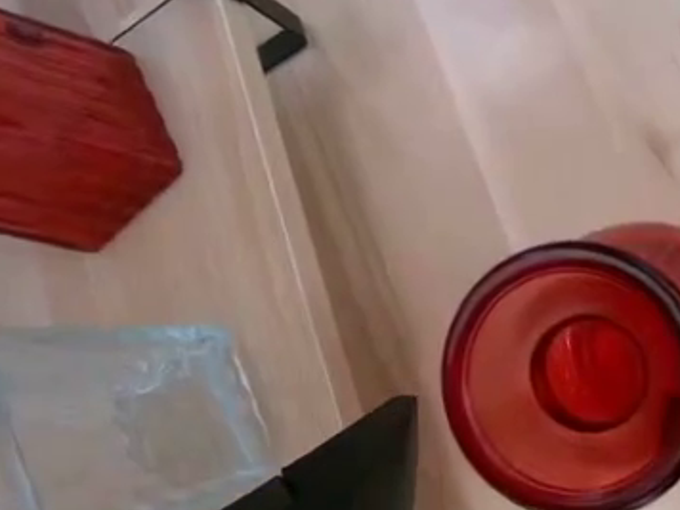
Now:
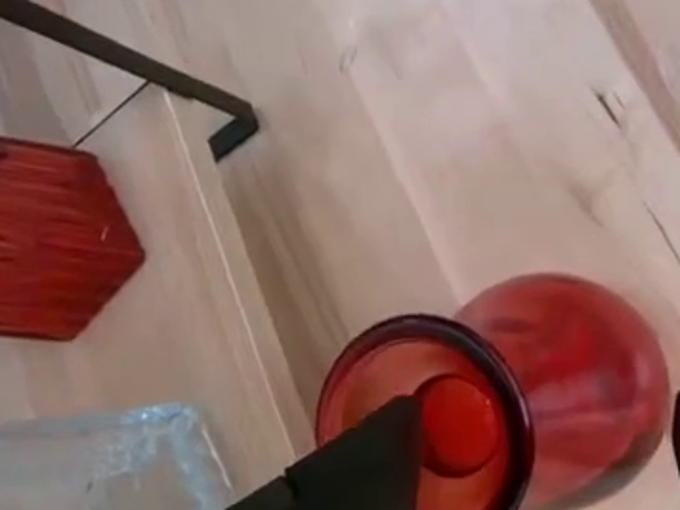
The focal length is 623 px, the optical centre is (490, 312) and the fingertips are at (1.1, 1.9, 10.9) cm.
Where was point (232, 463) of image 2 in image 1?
[264, 395]
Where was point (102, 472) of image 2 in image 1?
[131, 389]
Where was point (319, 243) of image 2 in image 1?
[365, 175]
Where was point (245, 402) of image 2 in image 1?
[284, 331]
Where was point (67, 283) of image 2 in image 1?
[96, 188]
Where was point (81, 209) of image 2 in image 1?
[116, 109]
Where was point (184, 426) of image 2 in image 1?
[217, 350]
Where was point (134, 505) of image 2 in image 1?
[164, 426]
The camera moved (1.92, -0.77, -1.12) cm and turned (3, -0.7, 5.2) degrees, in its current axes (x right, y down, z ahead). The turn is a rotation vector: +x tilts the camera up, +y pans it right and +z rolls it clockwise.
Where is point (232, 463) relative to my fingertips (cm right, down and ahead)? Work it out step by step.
Match in image 1: (264, 395)
Lens distortion: small
Corrected for the turn = (264, 395) rotated by (-3, 0.7, -5.2) degrees = (280, 448)
Parallax in x = 280 - 232 = 48 px
Pixels from centre = 280 - 490 = -210 px
Depth = (focal length * move right - pixels from centre * move ahead) / parallax = (623 * 1.92 - (-210) * (-1.12)) / 48 = (1196.16 - 235.2) / 48 = 960.96 / 48 = 20.0 cm
Right of the camera = (x - centre x) * depth / focal length = (232 - 490) * 20.0 / 623 = -8.3 cm
Down from the camera = (y - centre y) * depth / focal length = (463 - 312) * 20.0 / 623 = 4.8 cm
From the fingertips = (right, down, depth) - fingertips = (-8.3, 4.8, 20.0) - (1.1, 1.9, 10.9) = (-9.4, 2.9, 9.1) cm
If I closed now, would that point be between the fingertips? no
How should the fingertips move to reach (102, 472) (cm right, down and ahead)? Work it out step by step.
Match in image 1: (131, 389)
Lens distortion: small
Corrected for the turn = (131, 389) rotated by (-3, 0.7, -5.2) degrees = (148, 454)
Parallax in x = 148 - 102 = 46 px
Pixels from centre = 148 - 490 = -342 px
Depth = (focal length * move right - pixels from centre * move ahead) / parallax = (623 * 1.92 - (-342) * (-1.12)) / 46 = (1196.16 - 383.04) / 46 = 813.12 / 46 = 17.7 cm
Right of the camera = (x - centre x) * depth / focal length = (102 - 490) * 17.7 / 623 = -11.0 cm
Down from the camera = (y - centre y) * depth / focal length = (472 - 312) * 17.7 / 623 = 4.5 cm
From the fingertips = (right, down, depth) - fingertips = (-11.0, 4.5, 17.7) - (1.1, 1.9, 10.9) = (-12.1, 2.6, 6.8) cm
If I closed now, would that point be between the fingertips? no
